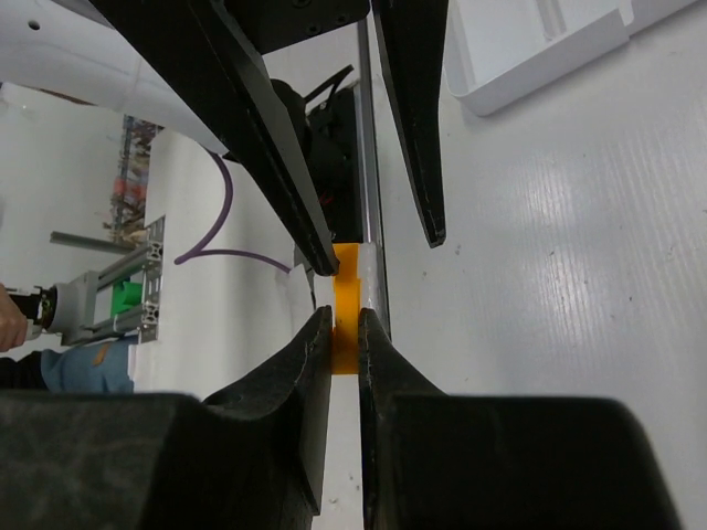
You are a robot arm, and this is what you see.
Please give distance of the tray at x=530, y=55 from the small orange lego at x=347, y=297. 29.2 centimeters
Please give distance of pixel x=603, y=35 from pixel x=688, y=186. 12.8 centimeters
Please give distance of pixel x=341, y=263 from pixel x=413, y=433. 11.3 centimeters
